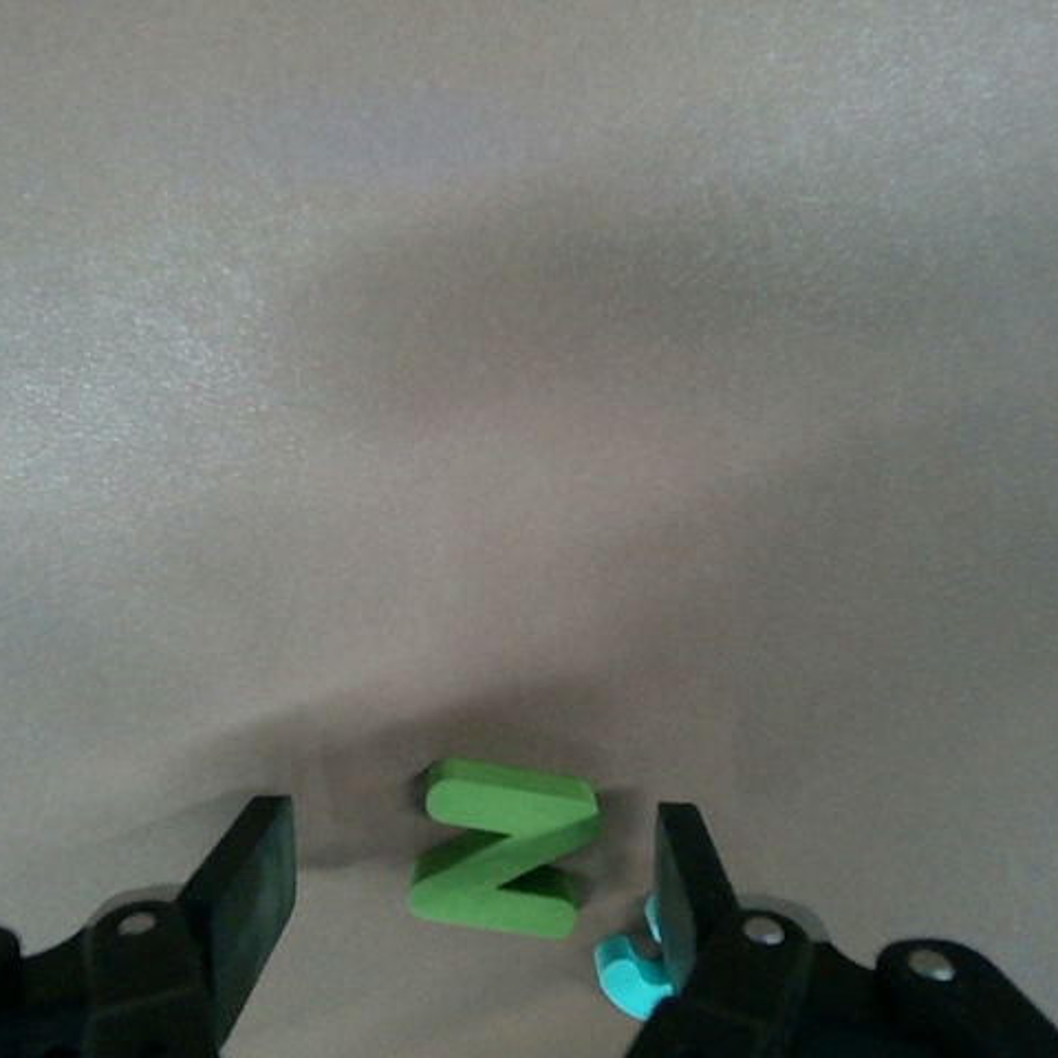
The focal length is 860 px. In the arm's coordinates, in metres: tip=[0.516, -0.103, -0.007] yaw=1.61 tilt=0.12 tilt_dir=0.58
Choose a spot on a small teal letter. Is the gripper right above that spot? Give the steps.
Small teal letter: pixel (631, 966)
Where the gripper would land: (473, 861)
Gap right in the image ≈ 0.029 m
Gap up in the image ≈ -0.019 m
Image right, in the arm's axes = (cos(yaw), sin(yaw)) = (cos(1.61), sin(1.61)) = (-0.039, 0.999)
Image up, in the arm's axes = (-sin(yaw), cos(yaw)) = (-0.999, -0.039)
Move = gap right * image right + gap up * image up = 0.029 * (-0.039, 0.999) + (-0.019) * (-0.999, -0.039) = (0.018, 0.030) m
New position = tip + move = (0.516, -0.103) + (0.018, 0.030) = (0.534, -0.073) m
Length of the move = sqrt(0.018^2 + 0.030^2) = 0.035 m
Lined up (within 0.02 m)? 0.035 >= 0.02, so no
